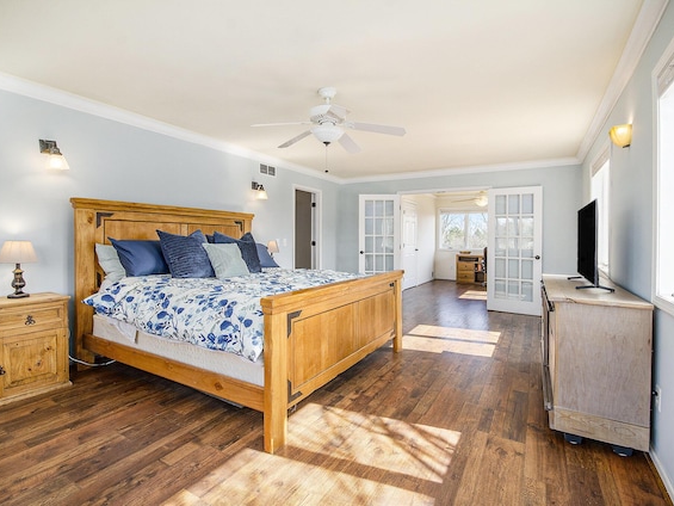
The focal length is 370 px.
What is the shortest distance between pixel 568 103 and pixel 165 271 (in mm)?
4047

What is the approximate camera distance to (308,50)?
2425mm

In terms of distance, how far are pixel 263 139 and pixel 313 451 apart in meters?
3.63

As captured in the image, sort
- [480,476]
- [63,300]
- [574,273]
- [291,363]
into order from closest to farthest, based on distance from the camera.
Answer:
[480,476] < [291,363] < [63,300] < [574,273]

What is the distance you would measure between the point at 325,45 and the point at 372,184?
4993 millimetres

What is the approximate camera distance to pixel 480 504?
162cm

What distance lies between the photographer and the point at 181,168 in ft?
13.9

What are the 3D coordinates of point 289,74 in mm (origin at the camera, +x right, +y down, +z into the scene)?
(-366, -1357, 2778)

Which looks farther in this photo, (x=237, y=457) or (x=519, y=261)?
(x=519, y=261)

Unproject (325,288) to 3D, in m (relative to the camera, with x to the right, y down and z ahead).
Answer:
(-0.08, 0.24, 2.45)

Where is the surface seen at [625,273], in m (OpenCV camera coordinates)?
(2.06, 0.15, 2.68)

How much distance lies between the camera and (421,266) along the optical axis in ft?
29.8

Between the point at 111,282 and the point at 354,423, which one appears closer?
the point at 354,423

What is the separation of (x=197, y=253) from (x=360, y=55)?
2171 mm

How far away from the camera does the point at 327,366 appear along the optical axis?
102 inches

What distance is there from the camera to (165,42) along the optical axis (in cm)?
233

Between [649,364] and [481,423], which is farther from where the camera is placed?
[481,423]

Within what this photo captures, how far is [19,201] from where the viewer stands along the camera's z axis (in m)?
2.91

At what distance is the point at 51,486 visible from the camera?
1683mm

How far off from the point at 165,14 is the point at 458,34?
1.73 m

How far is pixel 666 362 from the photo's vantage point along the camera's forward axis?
1821mm

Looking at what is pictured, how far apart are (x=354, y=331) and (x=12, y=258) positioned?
8.52 ft

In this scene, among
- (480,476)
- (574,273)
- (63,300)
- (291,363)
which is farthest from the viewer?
(574,273)
